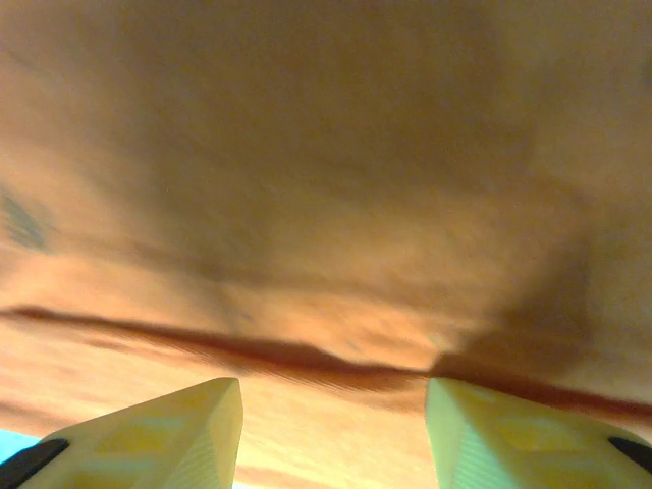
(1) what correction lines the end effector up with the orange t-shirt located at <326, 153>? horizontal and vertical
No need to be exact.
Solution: Move 0 cm to the left and 6 cm up.
